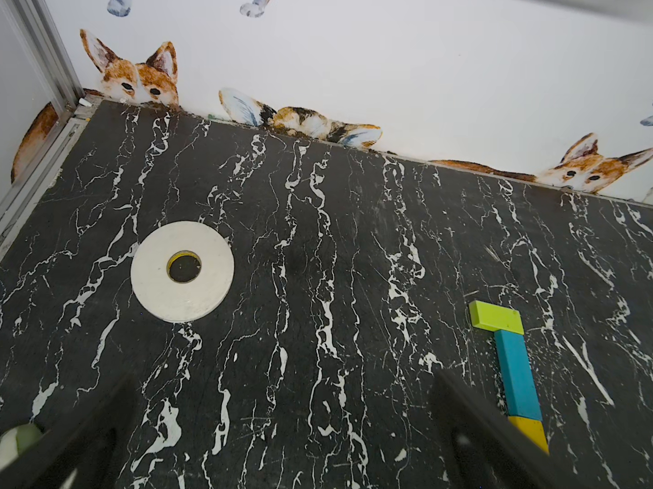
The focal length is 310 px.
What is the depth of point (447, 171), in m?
0.543
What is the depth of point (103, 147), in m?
0.464
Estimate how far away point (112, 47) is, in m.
0.475
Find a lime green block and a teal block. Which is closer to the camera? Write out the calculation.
Lime green block: at (491, 318), depth: about 39.2 cm
Teal block: at (522, 399), depth: about 34.2 cm
Depths: 34.2 < 39.2
Closer to the camera: teal block
